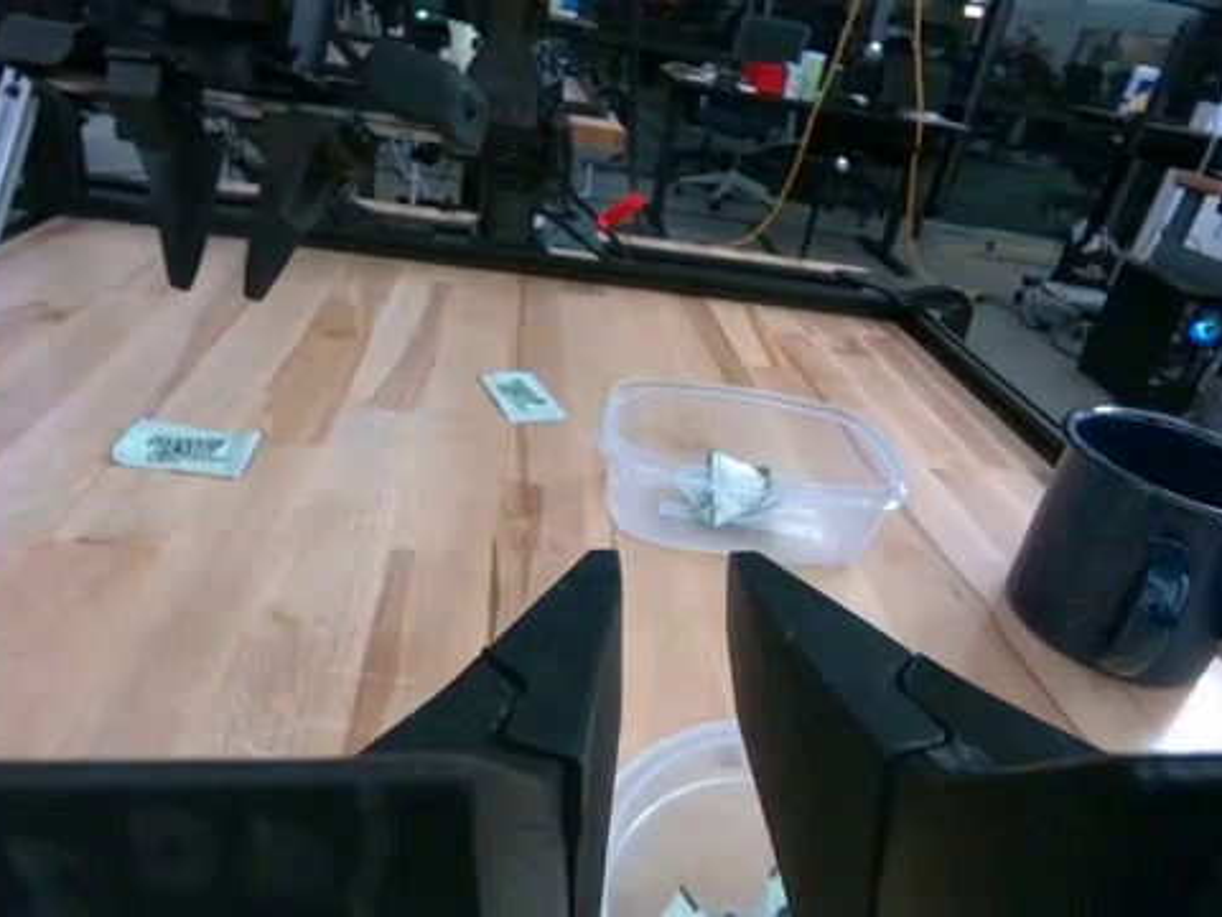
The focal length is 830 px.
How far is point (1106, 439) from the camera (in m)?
0.379
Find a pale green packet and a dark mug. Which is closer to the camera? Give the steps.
Pale green packet: pixel (156, 447), depth ≈ 39.4 cm
Dark mug: pixel (1169, 518), depth ≈ 31.6 cm
Depths: 31.6 < 39.4
Closer to the camera: dark mug
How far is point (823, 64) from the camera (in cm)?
357.5
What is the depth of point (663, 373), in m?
0.578
